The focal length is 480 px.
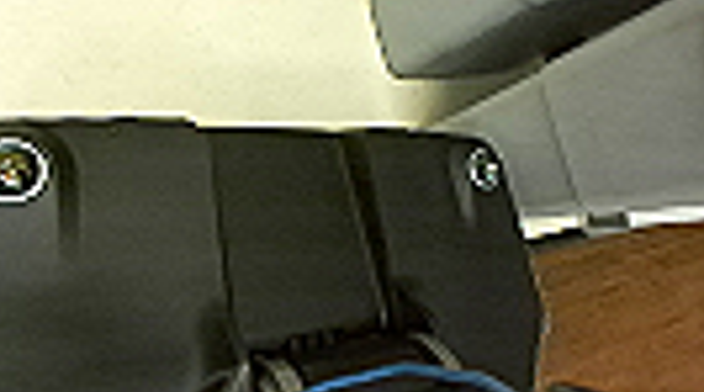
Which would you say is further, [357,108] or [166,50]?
[357,108]

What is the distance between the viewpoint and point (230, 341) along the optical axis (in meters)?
0.435

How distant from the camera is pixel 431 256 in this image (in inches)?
22.84

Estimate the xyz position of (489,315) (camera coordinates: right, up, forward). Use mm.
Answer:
(167, -146, 607)

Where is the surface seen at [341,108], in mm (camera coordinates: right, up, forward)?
(-21, 167, 915)

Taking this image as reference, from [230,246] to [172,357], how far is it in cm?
12.4

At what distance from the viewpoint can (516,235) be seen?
2.189ft

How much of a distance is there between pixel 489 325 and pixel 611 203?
0.746 feet

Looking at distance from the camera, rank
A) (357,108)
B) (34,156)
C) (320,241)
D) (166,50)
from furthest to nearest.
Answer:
1. (357,108)
2. (166,50)
3. (320,241)
4. (34,156)

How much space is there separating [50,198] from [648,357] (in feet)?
4.501

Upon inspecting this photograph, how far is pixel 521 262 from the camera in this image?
26.03 inches

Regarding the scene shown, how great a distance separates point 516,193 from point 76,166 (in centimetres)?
60.7

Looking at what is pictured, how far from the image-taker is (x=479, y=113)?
0.799 metres

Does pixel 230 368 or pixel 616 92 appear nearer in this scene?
pixel 230 368

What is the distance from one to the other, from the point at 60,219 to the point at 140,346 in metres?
0.130

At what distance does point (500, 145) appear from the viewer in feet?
2.537

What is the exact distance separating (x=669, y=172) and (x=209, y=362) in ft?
1.827

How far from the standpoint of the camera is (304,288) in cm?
51.5

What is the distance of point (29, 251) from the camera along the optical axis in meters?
0.385

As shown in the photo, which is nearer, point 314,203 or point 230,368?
point 230,368

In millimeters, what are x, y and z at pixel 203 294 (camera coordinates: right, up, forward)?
(-137, -91, 438)

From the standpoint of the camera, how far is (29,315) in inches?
14.85

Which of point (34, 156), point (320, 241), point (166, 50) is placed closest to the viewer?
point (34, 156)
